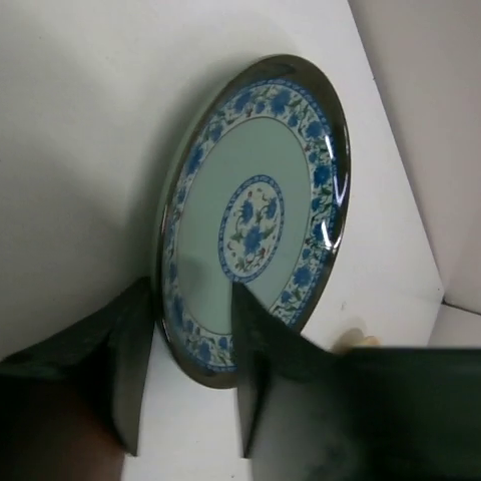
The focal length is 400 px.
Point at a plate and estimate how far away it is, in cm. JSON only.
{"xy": [253, 209], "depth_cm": 18.6}
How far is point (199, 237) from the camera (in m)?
0.16
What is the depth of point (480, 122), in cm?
26.7
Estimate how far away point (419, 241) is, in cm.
47.4
